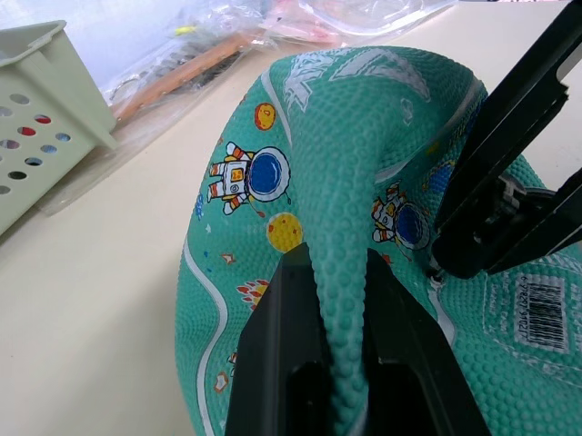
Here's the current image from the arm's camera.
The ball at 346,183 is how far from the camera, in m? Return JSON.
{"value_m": 0.066}

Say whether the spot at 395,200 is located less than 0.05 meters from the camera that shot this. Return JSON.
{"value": false}

